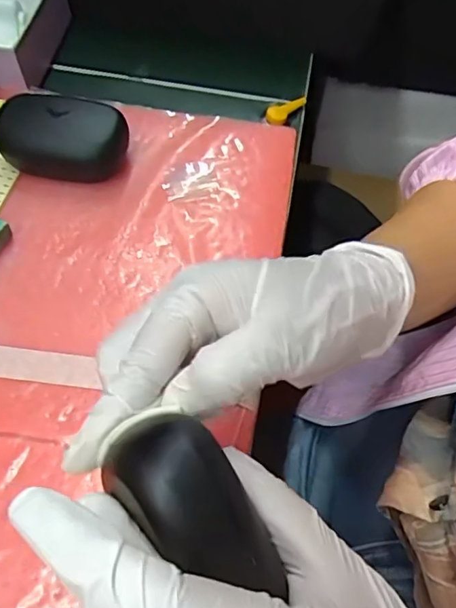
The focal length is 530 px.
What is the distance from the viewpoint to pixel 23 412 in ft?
0.961

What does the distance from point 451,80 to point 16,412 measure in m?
0.793

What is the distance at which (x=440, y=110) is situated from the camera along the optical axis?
939 millimetres

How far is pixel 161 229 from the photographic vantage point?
1.190ft

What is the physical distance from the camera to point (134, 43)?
453 mm

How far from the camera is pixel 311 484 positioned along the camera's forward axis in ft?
1.333

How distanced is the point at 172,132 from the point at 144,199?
0.069 meters

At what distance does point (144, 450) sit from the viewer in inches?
6.45

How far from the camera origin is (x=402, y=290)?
23.3 cm

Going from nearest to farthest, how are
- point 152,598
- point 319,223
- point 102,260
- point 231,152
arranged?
1. point 152,598
2. point 102,260
3. point 231,152
4. point 319,223

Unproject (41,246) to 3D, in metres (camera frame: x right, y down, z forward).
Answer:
(-0.120, -0.036, 0.351)

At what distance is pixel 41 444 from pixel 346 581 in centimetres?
18.8

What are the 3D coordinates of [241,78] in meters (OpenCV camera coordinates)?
(0.012, -0.185, 0.455)

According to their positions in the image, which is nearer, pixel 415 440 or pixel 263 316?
pixel 263 316

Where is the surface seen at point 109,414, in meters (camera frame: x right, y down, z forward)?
(-0.041, 0.039, 0.184)

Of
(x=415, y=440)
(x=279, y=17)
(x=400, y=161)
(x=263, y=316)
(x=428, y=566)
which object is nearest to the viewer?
(x=263, y=316)

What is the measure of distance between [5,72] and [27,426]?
10.36 inches

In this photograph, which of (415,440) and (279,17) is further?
(279,17)

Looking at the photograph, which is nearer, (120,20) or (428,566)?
(428,566)

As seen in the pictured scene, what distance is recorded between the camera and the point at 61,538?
0.123m

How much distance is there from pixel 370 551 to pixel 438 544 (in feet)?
0.288

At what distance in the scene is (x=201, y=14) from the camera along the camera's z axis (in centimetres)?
44.4

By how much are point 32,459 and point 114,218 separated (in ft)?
0.541
